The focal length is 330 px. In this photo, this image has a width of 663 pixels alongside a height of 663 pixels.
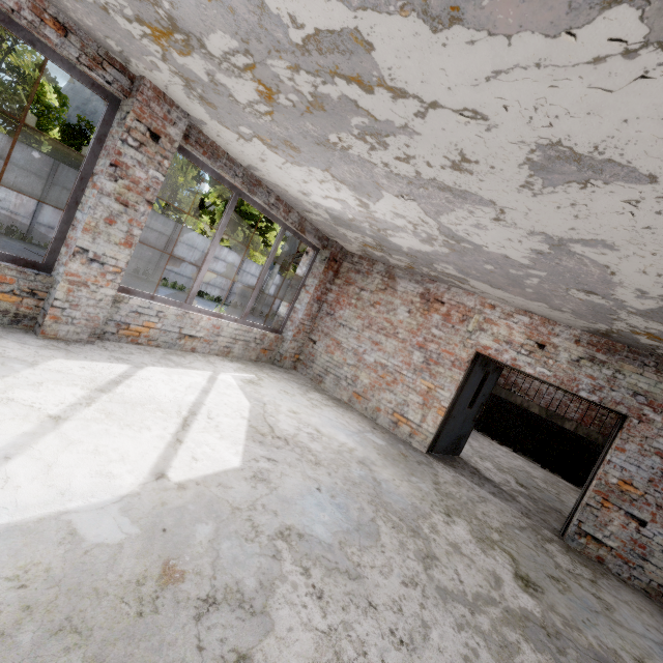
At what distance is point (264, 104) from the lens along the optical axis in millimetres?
3076

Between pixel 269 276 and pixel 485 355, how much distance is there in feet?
68.6

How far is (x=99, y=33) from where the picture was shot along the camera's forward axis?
320cm

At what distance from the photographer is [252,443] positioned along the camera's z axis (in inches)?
147

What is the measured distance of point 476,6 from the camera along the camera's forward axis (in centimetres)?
145

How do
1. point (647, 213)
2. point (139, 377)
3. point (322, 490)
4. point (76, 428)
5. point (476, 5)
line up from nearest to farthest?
1. point (476, 5)
2. point (647, 213)
3. point (76, 428)
4. point (322, 490)
5. point (139, 377)

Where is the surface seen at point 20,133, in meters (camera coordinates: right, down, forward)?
(-13.37, -8.52, 14.23)

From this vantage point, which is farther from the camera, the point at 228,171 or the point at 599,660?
the point at 228,171

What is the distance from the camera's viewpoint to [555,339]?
5.70m

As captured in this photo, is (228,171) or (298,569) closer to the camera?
(298,569)

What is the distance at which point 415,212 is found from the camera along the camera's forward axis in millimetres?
3932

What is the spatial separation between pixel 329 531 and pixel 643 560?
510 cm

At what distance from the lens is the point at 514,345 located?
236 inches

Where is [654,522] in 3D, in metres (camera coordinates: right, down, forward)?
(4.63, 2.74, 4.76)

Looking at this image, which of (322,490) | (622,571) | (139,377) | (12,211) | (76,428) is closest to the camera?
(76,428)

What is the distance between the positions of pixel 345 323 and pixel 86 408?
17.9 feet

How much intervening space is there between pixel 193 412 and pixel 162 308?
2.12 metres

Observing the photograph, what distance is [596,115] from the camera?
1.68 meters

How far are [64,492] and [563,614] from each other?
14.7ft

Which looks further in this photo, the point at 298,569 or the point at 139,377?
the point at 139,377

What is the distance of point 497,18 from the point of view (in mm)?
1451

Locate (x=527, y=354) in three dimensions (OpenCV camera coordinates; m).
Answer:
(3.47, 0.41, 5.87)

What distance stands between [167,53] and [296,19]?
5.81ft
